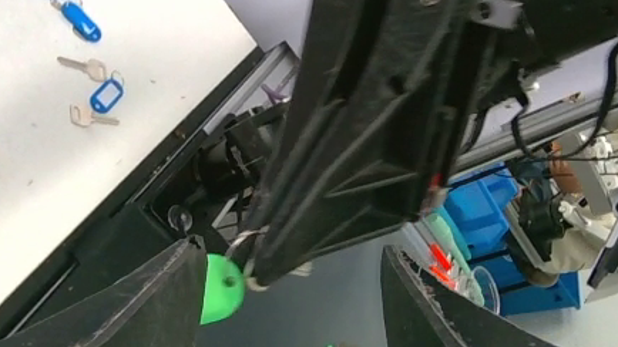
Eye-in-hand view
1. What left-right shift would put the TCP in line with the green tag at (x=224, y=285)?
0.022 m to the left
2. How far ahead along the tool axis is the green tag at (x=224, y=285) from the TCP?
0.008 m
